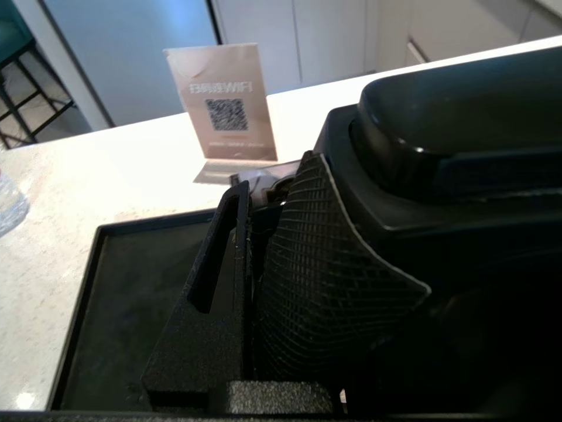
In camera coordinates, the small QR-code sign @ (225, 105) has a depth of 42 centimeters.
In camera coordinates, the spot at pixel (105, 278) has a depth of 40 centimeters.
In camera coordinates, the spot at pixel (276, 17) has a depth of 167 centimeters.
In camera coordinates, the flat black tray @ (125, 305) has a depth of 38 centimeters.
In camera coordinates, the spot at pixel (216, 97) has a depth of 42 centimeters.
